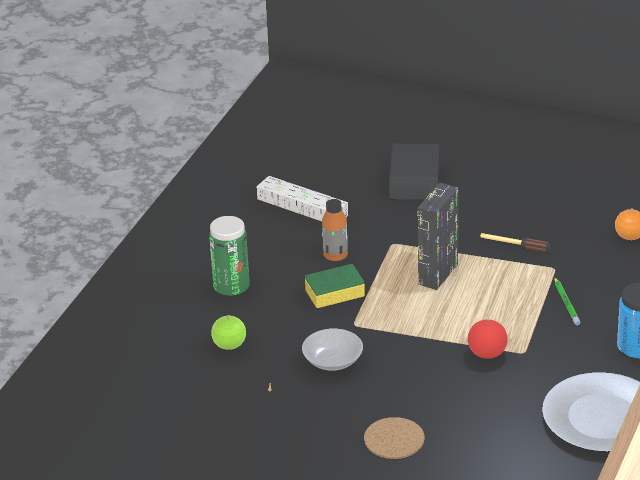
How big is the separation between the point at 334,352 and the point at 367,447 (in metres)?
0.264

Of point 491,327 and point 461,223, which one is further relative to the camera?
point 461,223

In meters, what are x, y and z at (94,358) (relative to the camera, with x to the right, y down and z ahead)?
(-0.410, 0.216, 3.797)

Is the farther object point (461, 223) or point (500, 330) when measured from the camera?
point (461, 223)

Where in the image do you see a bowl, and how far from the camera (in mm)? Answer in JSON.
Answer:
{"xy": [332, 349], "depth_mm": 3788}

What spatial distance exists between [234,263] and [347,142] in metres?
0.569

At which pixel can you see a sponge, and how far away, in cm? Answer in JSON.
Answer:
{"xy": [334, 286], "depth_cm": 388.9}

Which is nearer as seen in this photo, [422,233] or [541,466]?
[541,466]

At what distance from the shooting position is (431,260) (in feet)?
12.768

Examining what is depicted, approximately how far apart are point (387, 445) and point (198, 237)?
0.725 meters

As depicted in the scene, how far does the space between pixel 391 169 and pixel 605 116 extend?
0.527 meters

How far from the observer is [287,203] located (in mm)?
4150

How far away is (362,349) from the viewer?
374.4 centimetres

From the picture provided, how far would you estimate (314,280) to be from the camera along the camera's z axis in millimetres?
3906

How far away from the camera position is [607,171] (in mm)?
4231

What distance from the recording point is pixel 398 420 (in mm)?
3622

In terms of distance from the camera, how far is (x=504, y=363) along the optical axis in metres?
3.745

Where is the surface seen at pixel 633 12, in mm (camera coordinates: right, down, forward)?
(636, -461, 4232)

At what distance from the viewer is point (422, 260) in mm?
3903
